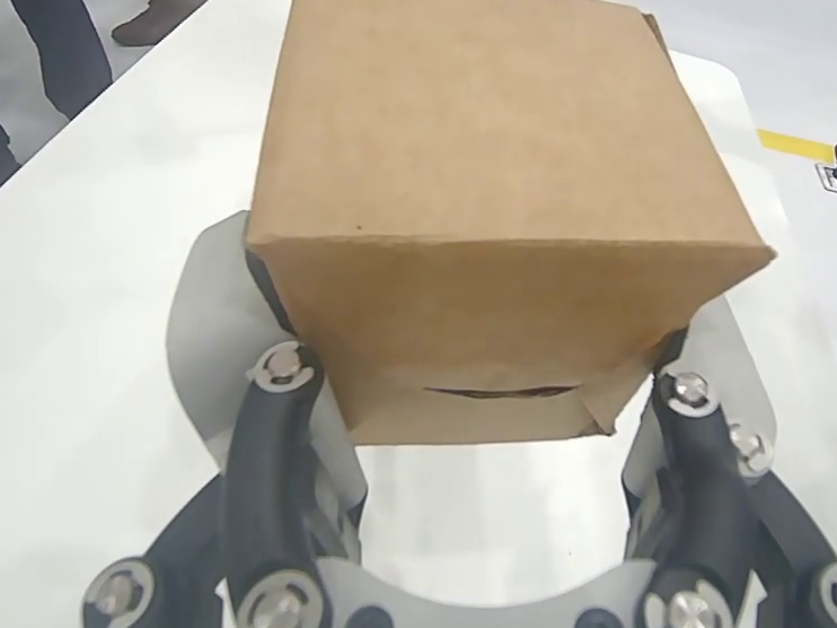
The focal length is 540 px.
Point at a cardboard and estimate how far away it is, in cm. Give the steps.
Location: (494, 200)
Endpoints: (255, 188), (761, 266)
Size in pixels = sqrt((761 - 255)^2 + (266 - 188)^2) = 512 px
Actual size ≈ 7.9 cm
Depth = focal length * actual size / size in pixels = 540 * 7.9 / 512 = 8.3 cm
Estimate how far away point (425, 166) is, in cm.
8.2
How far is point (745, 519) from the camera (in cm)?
7.2
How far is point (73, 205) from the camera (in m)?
0.353
